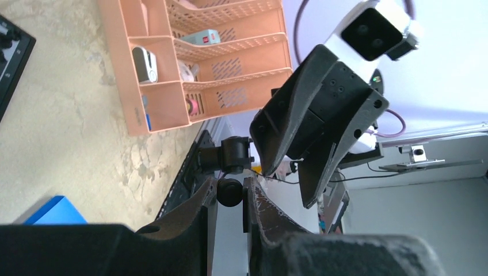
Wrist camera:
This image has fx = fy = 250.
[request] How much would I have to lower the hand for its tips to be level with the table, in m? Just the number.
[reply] 0.266
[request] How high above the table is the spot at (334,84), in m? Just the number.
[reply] 0.338
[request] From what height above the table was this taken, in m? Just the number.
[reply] 0.318
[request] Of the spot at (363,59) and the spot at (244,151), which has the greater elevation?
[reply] spot at (363,59)
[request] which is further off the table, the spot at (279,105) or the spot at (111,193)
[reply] spot at (279,105)
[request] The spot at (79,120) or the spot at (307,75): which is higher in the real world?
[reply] spot at (307,75)
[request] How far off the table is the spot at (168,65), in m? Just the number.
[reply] 0.071
